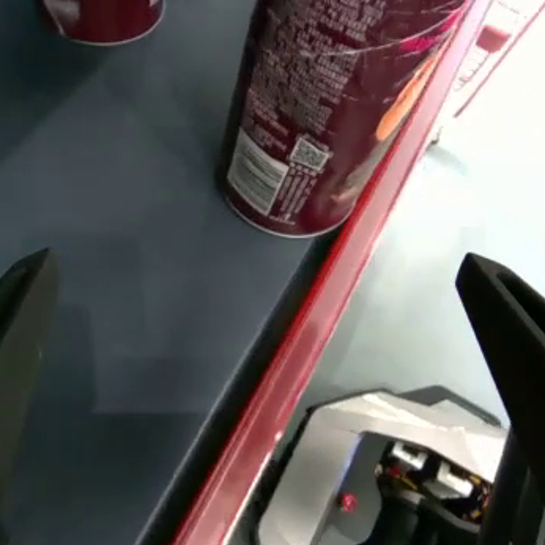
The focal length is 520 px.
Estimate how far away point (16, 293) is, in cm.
10.1
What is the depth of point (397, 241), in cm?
135.6
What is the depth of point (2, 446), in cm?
8.9
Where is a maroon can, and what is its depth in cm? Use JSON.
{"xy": [341, 54], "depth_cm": 14.7}
